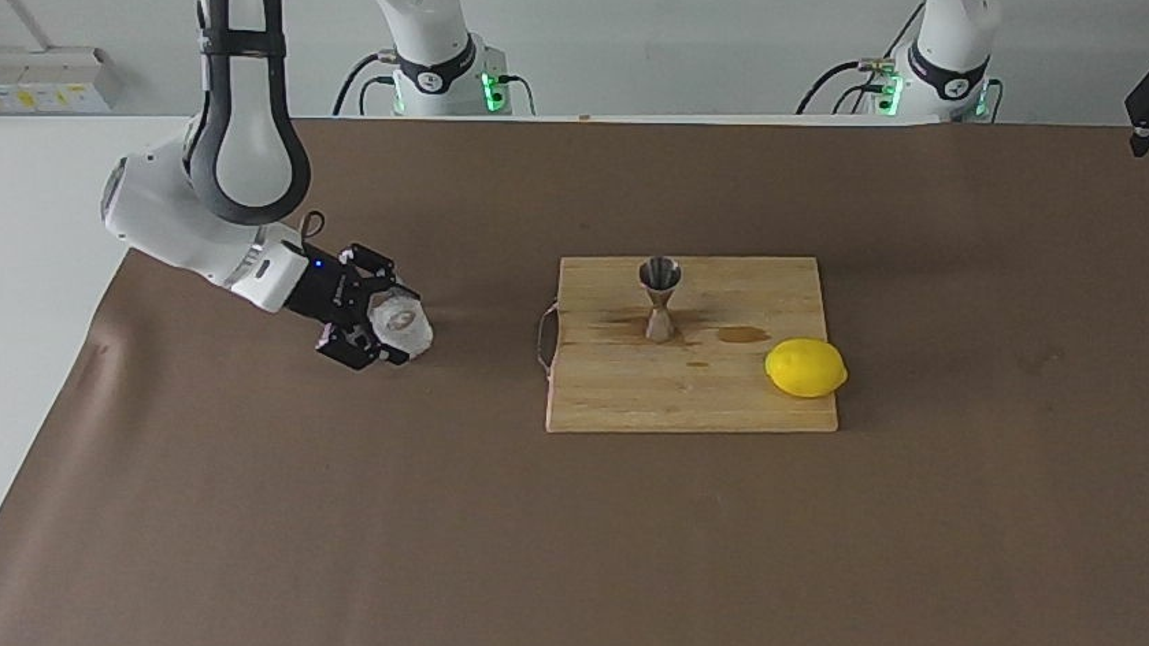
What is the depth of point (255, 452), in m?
0.935
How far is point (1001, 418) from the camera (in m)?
0.968
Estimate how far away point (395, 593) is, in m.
0.846
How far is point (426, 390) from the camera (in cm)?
98.4
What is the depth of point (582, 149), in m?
1.217
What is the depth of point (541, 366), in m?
0.998
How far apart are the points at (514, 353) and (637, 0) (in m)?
1.065
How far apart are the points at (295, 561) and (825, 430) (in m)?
0.579
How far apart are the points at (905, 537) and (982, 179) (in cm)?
54.0
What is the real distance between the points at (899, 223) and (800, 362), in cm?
31.6
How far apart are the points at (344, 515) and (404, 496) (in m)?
0.064
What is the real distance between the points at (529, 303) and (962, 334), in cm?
54.0
